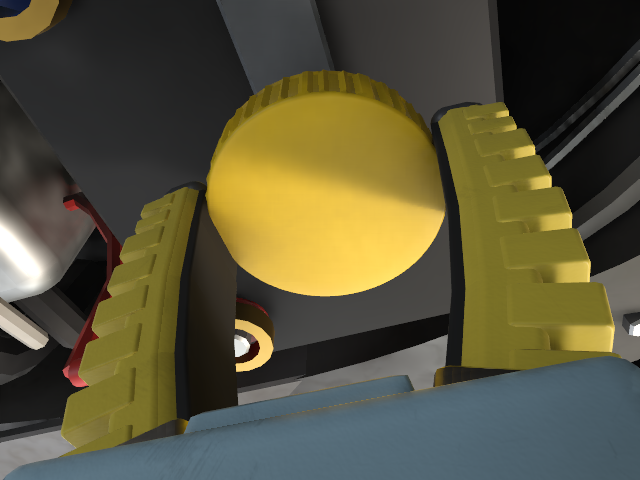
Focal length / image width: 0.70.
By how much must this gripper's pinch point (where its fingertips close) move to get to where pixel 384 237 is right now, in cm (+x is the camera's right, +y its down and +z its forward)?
(1.8, 1.3, 0.0)

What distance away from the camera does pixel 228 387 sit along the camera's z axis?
10.1 cm

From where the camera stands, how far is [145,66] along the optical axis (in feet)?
0.53

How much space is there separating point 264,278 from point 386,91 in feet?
0.23

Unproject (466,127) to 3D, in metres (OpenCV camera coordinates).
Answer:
(0.037, -0.028, 0.114)

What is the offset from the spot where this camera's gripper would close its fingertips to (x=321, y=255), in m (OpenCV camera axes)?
(-0.001, 0.019, 0.004)

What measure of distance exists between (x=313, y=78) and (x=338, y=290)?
0.222 feet

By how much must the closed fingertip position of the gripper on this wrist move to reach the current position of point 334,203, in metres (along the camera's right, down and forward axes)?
(0.002, 0.004, -0.008)

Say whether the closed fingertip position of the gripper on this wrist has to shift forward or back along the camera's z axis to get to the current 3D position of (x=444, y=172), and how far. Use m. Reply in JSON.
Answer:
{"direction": "back", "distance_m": 0.034}

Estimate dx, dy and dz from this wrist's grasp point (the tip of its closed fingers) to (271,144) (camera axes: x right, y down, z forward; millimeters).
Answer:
(-15, -11, -19)

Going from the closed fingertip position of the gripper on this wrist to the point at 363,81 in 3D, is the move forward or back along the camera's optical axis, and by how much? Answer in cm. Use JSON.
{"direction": "back", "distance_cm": 1.9}

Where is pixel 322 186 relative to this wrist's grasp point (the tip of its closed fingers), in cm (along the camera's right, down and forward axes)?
(-0.1, -0.1, -1.1)

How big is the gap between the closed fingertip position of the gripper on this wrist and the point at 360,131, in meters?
0.03

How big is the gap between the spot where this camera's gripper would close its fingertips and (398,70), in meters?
0.06

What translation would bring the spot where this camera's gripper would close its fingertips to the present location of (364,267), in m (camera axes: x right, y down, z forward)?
(0.013, 0.023, 0.007)

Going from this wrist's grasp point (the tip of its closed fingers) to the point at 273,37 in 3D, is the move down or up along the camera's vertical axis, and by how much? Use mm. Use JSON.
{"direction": "up", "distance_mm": 53}

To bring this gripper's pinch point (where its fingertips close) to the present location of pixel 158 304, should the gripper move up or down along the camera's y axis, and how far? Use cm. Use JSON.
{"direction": "down", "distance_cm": 2.8}

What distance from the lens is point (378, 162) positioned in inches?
4.88

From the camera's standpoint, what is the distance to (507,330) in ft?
0.21

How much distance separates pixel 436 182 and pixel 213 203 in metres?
0.06
